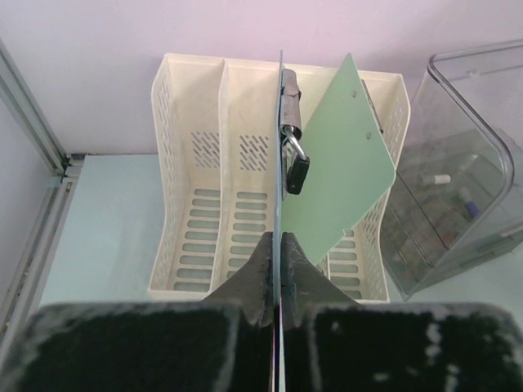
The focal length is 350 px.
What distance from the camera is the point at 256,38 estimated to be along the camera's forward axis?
0.563 m

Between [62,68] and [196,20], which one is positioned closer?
[196,20]

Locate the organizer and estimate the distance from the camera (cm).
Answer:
(190, 204), 65.1 cm

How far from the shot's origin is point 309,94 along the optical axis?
0.509 meters

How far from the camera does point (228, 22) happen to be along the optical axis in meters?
0.541

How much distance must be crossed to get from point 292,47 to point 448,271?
0.442 metres

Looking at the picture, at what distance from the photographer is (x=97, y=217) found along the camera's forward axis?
0.639m

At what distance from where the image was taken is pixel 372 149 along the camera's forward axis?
368mm

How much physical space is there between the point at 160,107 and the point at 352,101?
0.826ft

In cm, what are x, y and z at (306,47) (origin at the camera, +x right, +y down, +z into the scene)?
(7.6, -24.7, 58.1)

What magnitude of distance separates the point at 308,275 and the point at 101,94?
64.5 centimetres

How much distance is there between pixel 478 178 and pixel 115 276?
1.742 feet

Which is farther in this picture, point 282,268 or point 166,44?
point 166,44

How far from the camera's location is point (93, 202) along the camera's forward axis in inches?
26.02

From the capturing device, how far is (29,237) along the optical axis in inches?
25.68

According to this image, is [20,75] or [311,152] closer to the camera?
[311,152]

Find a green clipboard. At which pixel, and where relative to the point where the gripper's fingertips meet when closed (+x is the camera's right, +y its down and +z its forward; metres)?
[342,163], offset (0.091, -0.058, 0.277)

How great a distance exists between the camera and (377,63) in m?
0.613

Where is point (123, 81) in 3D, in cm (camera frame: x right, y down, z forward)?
(-23.4, -19.5, 61.5)

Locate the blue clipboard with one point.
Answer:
(278, 176)
